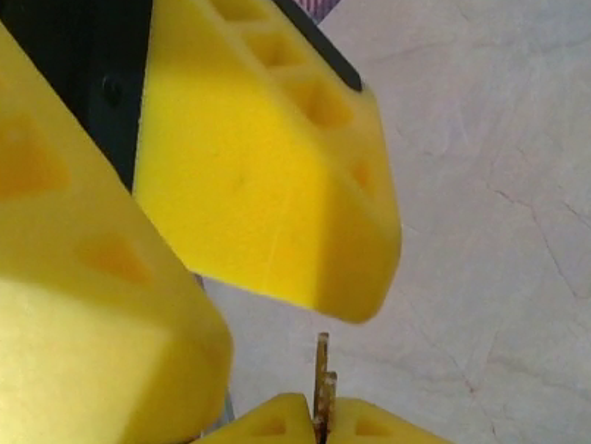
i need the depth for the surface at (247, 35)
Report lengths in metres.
0.094 metres

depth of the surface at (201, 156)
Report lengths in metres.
0.099 metres

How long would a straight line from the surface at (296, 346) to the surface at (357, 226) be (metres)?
0.317 metres

